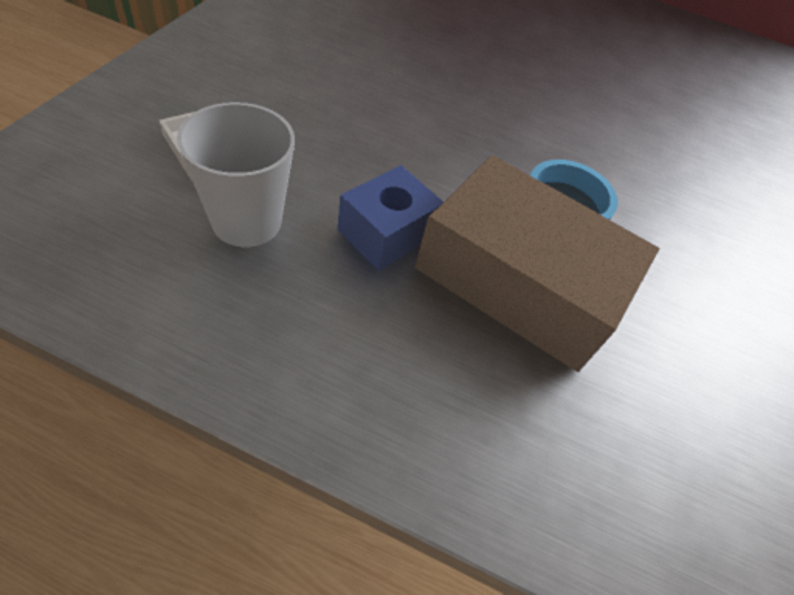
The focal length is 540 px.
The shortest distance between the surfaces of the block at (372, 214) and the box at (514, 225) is 0.6 centimetres.
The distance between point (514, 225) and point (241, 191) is 21.4 centimetres.
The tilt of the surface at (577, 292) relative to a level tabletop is 0°.
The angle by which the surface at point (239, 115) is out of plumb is 8°.
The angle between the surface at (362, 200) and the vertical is 89°.
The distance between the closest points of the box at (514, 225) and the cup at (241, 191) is 11.6 centimetres.
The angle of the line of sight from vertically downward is 37°.
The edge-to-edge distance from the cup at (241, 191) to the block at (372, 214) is 4.4 centimetres.
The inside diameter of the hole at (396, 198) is 2.9 centimetres.
